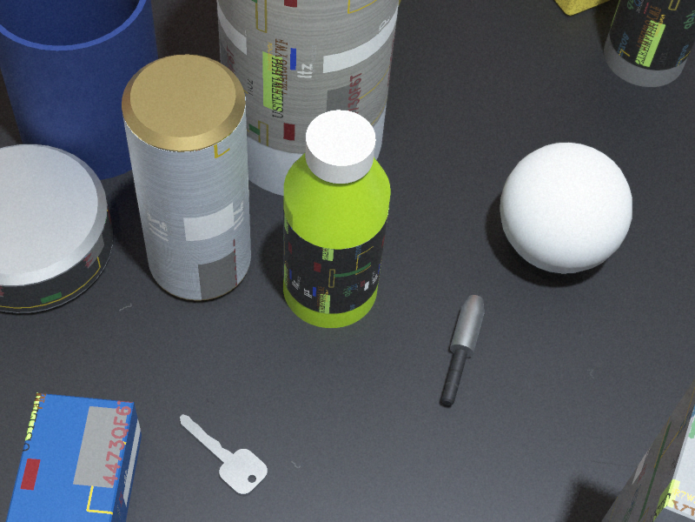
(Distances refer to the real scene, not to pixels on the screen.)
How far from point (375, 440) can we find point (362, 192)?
0.127m

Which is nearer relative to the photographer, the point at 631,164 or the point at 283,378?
the point at 283,378

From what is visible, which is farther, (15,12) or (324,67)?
(15,12)

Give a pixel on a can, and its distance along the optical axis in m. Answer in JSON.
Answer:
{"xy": [190, 173], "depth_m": 0.525}

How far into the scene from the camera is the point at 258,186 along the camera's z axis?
66.2 cm

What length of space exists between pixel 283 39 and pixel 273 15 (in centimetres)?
1.5

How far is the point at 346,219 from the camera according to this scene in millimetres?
540

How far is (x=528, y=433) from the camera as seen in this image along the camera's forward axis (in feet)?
1.945

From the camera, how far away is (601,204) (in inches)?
23.32

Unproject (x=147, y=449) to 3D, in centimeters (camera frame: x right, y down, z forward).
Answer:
(-9.5, 8.9, 57.9)

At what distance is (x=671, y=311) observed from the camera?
2.077ft

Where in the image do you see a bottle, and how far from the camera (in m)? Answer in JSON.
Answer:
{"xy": [334, 222], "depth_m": 0.540}

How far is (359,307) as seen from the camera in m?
0.609

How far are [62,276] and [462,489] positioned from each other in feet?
0.718

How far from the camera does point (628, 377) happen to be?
61.2cm

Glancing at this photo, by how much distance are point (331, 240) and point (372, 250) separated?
1.10 inches

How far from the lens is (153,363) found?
603 mm

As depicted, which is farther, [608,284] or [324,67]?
[608,284]

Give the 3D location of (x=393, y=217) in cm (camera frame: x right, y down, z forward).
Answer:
(2.5, -2.3, 65.6)
